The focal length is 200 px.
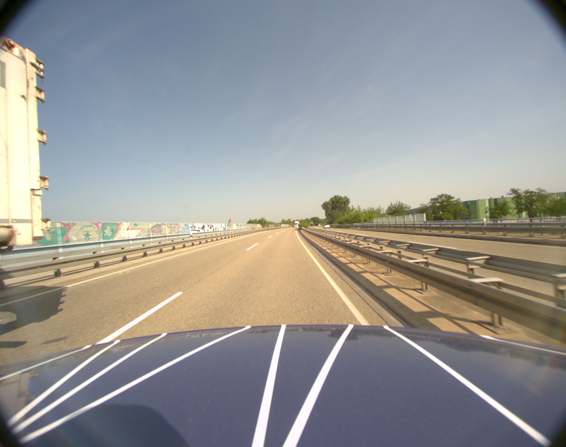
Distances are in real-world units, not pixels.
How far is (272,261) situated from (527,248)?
12704 mm

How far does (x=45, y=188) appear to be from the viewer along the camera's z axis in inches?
105

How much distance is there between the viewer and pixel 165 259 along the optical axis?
10.7 m

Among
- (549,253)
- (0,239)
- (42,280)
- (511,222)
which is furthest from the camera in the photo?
(511,222)

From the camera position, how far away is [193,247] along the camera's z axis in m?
15.7

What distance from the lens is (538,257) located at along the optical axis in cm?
781

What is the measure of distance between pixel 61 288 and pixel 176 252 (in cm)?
693

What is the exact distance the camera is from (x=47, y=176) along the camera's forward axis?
2.67 metres

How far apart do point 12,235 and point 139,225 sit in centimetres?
1369

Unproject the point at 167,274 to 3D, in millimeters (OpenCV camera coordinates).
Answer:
(-4270, 1773, 7287)

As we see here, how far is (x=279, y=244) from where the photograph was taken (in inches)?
647

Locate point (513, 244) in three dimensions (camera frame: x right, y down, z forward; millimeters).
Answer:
(12969, 1035, 11237)

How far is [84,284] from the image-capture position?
6361mm

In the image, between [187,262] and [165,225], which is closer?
[187,262]

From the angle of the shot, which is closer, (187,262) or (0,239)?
(0,239)

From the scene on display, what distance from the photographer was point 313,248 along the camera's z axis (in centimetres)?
1304

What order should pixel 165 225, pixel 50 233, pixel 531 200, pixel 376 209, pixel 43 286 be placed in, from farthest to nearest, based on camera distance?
1. pixel 531 200
2. pixel 376 209
3. pixel 165 225
4. pixel 43 286
5. pixel 50 233

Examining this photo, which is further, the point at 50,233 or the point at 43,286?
the point at 43,286

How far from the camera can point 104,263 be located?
7.98m

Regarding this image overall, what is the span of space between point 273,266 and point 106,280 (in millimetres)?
5685

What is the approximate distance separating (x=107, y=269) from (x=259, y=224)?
5218cm

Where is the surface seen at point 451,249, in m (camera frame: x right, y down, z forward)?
(8.95, 1.28, 10.61)

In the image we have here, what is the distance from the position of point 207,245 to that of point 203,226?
8.53m
